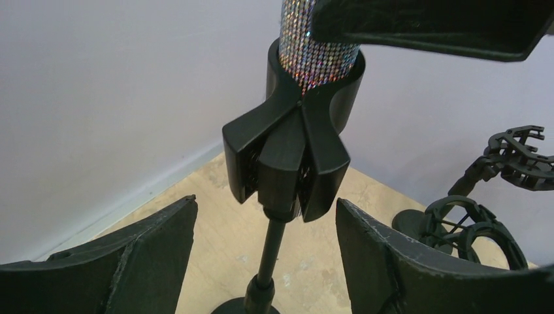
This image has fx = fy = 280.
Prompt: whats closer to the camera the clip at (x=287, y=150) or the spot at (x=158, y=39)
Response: The clip at (x=287, y=150) is closest.

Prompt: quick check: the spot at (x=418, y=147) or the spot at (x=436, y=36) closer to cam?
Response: The spot at (x=436, y=36), I think.

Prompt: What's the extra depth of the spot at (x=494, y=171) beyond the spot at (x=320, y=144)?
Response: About 28.9 cm.

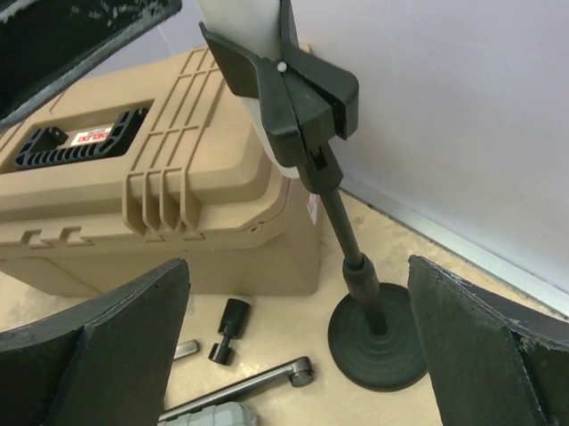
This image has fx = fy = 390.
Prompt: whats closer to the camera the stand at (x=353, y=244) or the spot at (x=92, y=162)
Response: The stand at (x=353, y=244) is closest.

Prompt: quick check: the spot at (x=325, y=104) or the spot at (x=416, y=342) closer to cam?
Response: The spot at (x=325, y=104), I think.

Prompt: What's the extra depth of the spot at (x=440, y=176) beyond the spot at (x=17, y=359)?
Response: About 32.4 cm.

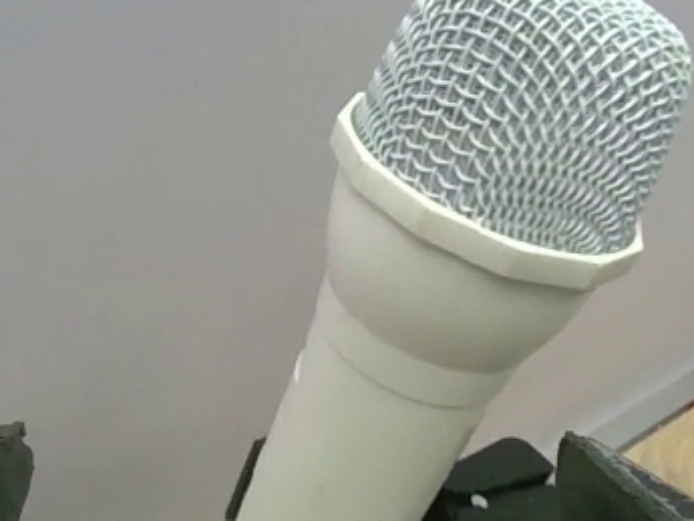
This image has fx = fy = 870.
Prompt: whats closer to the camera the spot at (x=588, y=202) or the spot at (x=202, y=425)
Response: The spot at (x=588, y=202) is closest.

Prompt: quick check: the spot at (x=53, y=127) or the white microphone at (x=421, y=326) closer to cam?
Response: The white microphone at (x=421, y=326), I think.

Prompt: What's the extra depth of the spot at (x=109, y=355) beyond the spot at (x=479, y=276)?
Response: About 19.5 cm.

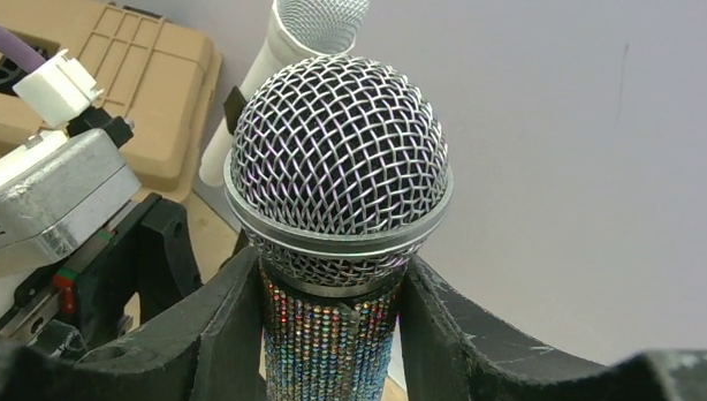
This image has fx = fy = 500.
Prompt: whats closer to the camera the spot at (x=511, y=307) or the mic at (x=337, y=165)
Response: The mic at (x=337, y=165) is closest.

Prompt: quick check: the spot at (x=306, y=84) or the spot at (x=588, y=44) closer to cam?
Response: The spot at (x=306, y=84), I think.

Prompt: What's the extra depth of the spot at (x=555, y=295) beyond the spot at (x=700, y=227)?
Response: About 9.5 cm.

